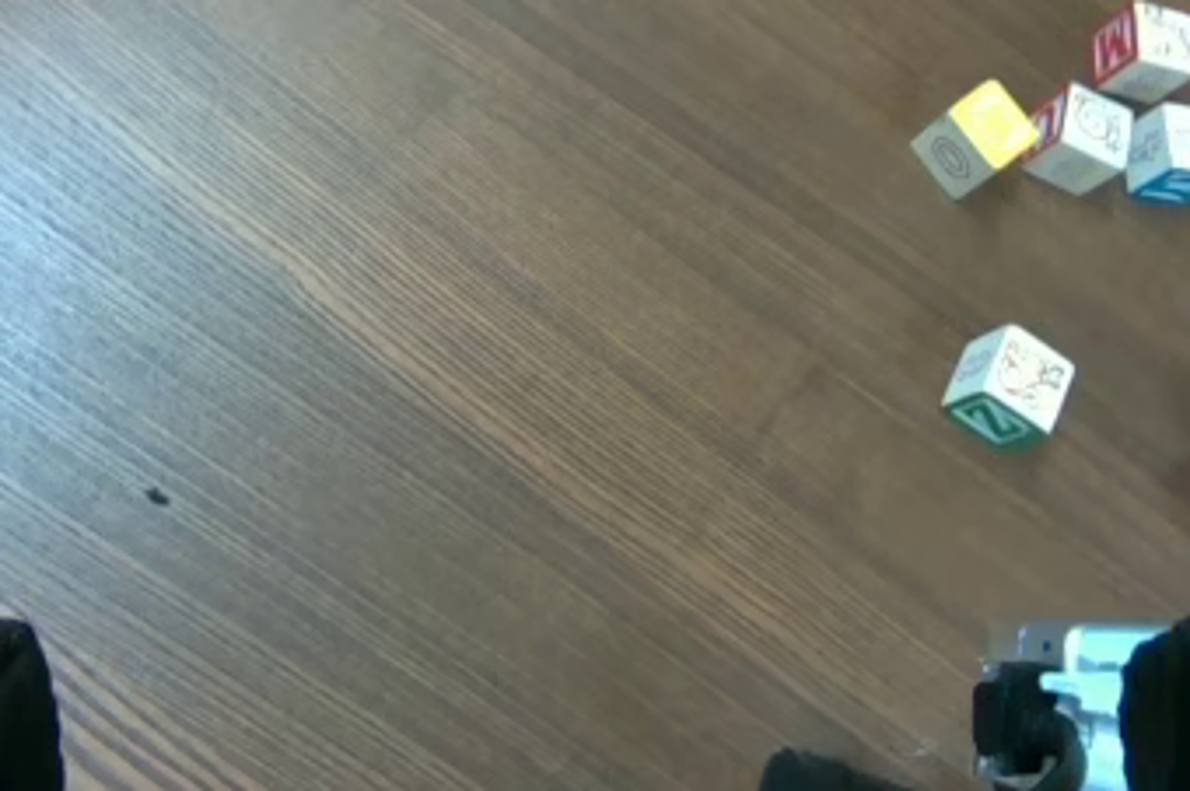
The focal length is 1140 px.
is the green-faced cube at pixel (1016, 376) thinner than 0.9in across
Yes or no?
No

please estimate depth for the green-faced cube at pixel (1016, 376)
40.5cm

